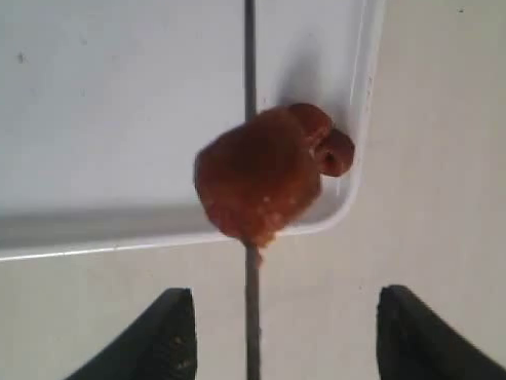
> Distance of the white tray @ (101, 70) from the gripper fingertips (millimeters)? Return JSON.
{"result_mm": 168}
